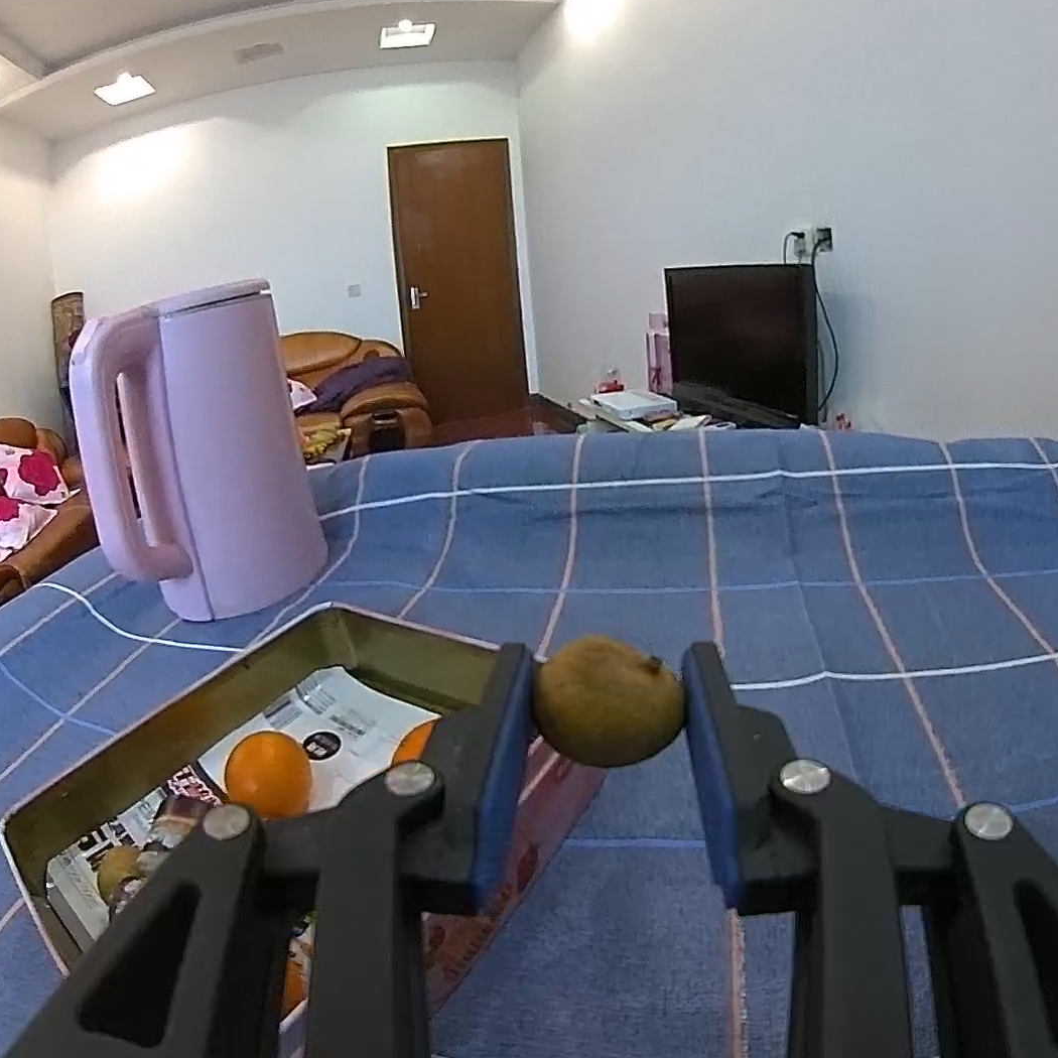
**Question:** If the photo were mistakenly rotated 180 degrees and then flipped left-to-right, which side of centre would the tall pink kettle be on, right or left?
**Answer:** Left.

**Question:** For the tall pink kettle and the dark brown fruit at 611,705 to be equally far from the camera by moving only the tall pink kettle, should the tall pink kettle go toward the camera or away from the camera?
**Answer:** Toward the camera.

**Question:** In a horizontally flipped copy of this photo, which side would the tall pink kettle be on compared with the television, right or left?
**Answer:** Right.

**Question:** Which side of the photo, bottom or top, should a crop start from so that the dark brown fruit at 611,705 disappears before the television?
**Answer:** Bottom.

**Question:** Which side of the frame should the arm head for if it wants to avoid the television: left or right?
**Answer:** Left.

